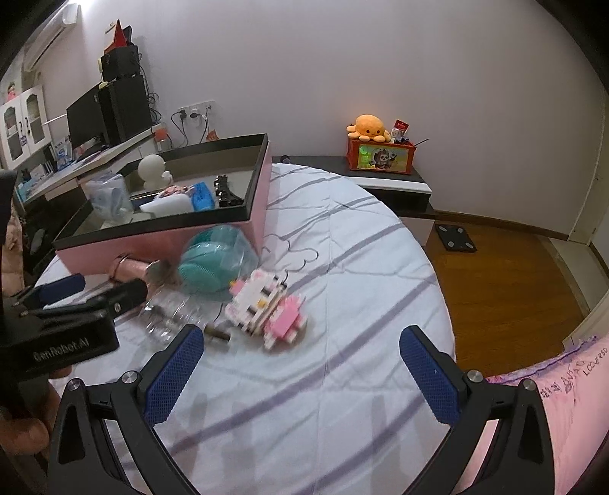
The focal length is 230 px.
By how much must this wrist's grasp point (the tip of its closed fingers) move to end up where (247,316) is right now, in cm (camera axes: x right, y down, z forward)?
(-3.4, -0.1, 1.6)

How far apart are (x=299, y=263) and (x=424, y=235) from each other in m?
1.114

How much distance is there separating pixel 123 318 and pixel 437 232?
1.596 metres

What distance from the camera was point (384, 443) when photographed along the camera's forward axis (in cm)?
9.8

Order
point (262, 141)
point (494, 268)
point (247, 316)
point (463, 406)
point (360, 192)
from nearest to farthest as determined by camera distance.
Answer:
1. point (463, 406)
2. point (247, 316)
3. point (360, 192)
4. point (262, 141)
5. point (494, 268)

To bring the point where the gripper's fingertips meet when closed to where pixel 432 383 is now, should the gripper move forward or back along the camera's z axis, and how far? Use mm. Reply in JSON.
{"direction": "back", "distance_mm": 57}

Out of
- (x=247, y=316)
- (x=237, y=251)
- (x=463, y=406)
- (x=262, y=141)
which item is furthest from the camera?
(x=262, y=141)

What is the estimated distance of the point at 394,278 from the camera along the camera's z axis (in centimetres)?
18.6

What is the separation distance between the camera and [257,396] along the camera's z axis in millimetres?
125

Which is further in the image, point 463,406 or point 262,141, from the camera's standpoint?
point 262,141

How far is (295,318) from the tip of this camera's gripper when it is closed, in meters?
0.018

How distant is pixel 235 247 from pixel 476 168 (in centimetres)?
166.1

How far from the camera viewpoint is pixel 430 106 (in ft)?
3.084

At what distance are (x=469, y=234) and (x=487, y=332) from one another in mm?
785

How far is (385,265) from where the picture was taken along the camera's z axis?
19.7 centimetres

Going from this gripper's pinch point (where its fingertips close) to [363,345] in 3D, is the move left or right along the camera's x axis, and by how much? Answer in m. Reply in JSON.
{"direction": "right", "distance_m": 0.042}

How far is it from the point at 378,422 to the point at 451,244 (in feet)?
4.738

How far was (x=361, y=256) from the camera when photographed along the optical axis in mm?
205

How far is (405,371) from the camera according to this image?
0.424 ft

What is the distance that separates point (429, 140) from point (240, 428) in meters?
1.490

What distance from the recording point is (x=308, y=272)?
0.197 meters

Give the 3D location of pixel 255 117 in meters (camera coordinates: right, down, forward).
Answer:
(-0.244, -0.785, 1.091)

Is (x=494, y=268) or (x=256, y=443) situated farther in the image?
(x=494, y=268)

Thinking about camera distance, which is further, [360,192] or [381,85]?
[381,85]

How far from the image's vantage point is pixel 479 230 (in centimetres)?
135.7

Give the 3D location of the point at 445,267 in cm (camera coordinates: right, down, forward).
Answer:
(80.9, 3.3, 112.7)

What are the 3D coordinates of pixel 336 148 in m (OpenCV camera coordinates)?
(0.203, -0.630, 1.199)
